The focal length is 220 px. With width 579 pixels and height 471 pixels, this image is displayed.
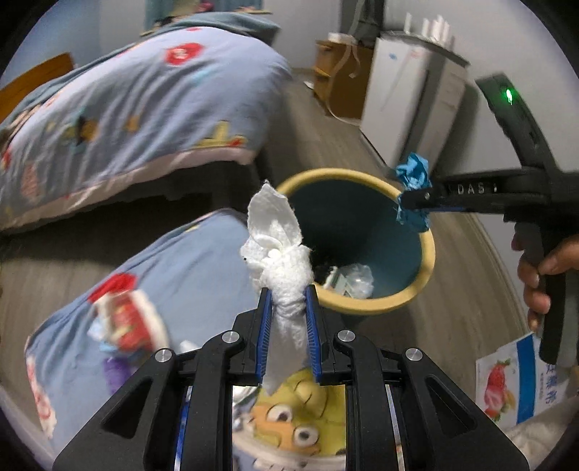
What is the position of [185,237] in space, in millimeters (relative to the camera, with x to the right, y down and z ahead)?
(-155, -3, 306)

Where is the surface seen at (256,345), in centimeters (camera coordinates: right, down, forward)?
(-1.2, 3.9, 7.5)

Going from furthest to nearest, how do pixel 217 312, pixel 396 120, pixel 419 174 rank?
pixel 396 120 → pixel 217 312 → pixel 419 174

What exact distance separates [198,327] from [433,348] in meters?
0.541

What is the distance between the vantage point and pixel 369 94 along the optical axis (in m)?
0.840

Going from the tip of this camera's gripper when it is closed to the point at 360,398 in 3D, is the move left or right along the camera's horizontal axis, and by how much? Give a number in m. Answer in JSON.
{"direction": "right", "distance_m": 0.020}

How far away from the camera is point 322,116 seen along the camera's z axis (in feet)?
4.019

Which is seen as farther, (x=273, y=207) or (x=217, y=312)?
(x=217, y=312)

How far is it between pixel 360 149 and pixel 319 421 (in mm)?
1068

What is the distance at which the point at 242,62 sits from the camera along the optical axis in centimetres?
26.6

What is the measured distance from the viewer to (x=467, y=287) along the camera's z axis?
21.15 inches

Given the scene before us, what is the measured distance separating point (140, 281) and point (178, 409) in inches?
10.64

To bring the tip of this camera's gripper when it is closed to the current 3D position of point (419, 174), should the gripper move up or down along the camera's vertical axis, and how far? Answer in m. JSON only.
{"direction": "up", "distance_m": 0.100}

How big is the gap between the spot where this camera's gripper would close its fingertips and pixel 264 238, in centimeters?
3.9

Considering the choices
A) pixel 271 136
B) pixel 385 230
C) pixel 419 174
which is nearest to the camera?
pixel 419 174

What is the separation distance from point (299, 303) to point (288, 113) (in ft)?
4.497

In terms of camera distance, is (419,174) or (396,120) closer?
(419,174)

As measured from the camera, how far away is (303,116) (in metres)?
1.202

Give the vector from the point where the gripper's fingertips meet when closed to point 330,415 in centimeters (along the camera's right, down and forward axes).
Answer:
(4.4, 15.1, 4.8)

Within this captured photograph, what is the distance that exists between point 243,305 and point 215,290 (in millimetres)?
42

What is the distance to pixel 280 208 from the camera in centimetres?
13.6

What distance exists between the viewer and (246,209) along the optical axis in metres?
0.525

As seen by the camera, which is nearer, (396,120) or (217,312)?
(217,312)

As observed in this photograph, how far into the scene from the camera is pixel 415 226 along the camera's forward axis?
0.200 metres

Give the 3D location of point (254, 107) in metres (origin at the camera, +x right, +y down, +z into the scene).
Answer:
(-0.050, -0.187, 0.274)

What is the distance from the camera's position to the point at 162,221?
24.63 inches

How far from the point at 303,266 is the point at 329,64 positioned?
4.480ft
